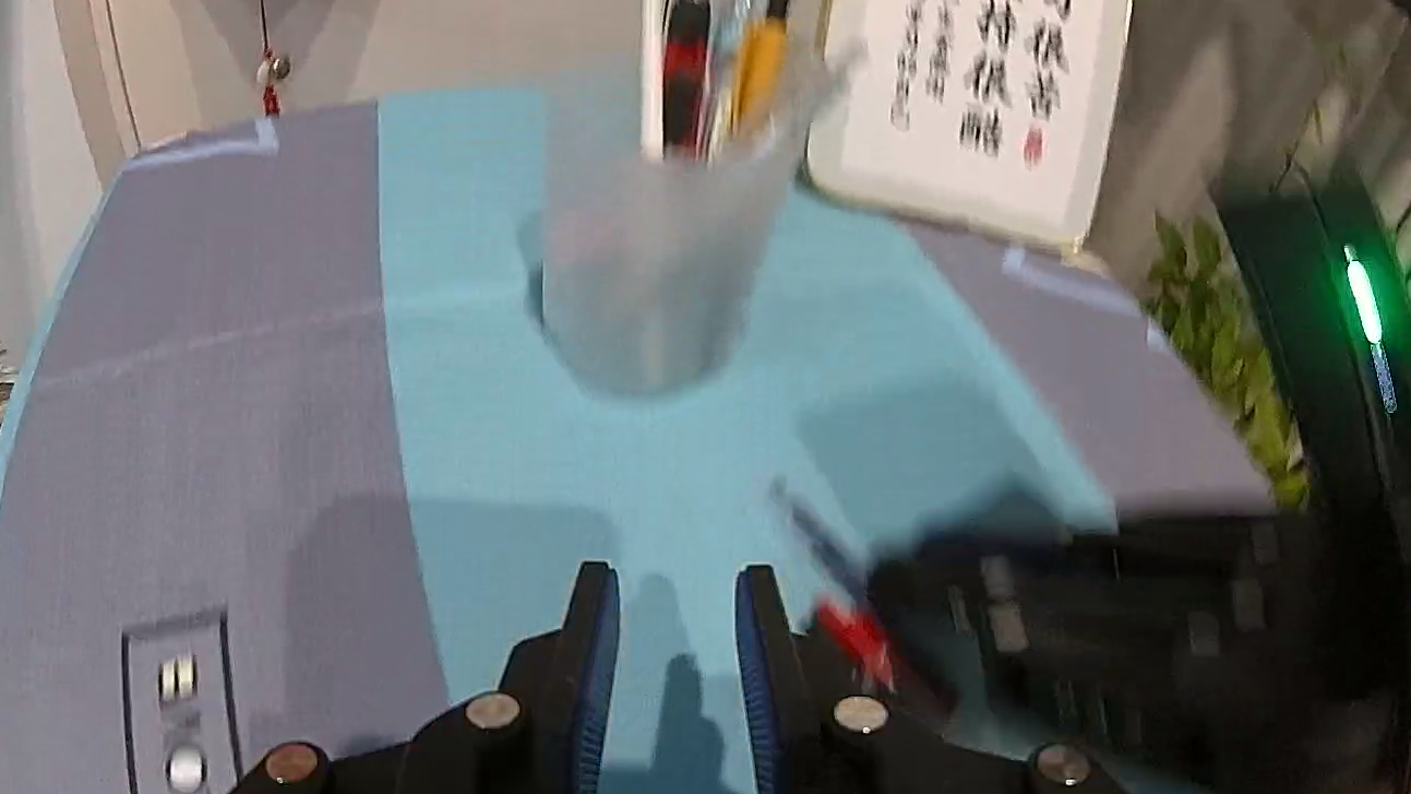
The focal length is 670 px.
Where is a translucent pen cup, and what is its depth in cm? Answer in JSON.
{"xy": [655, 252], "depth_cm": 18.0}
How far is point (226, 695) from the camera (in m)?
0.137
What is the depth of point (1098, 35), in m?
0.292
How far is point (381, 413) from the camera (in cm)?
20.5
